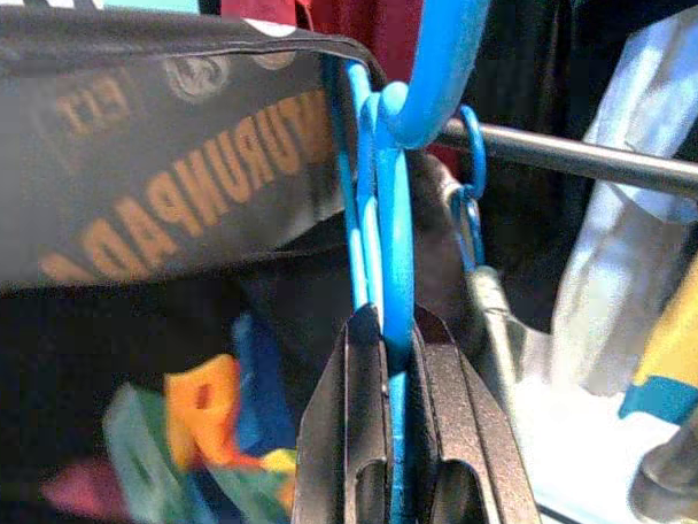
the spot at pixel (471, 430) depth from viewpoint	2.7 inches
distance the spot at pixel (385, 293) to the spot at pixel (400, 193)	0.7 inches
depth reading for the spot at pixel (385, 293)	3.4 inches
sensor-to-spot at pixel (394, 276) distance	3.3 inches
